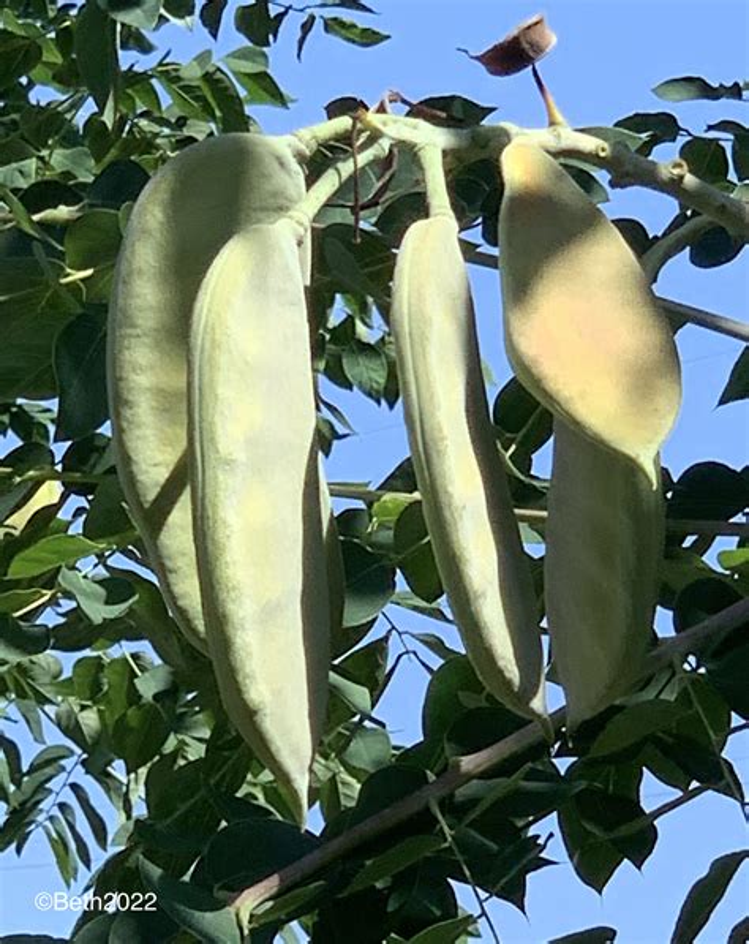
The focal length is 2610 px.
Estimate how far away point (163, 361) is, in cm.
66.0
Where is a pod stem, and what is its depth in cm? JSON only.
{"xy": [334, 182], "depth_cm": 68.4}
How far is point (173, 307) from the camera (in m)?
0.66
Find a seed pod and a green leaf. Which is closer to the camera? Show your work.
Seed pod: at (259, 500), depth ≈ 62.2 cm
Green leaf: at (81, 375), depth ≈ 83.1 cm
Compare the depths: 62.2 < 83.1
Answer: seed pod
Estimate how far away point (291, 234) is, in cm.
65.4
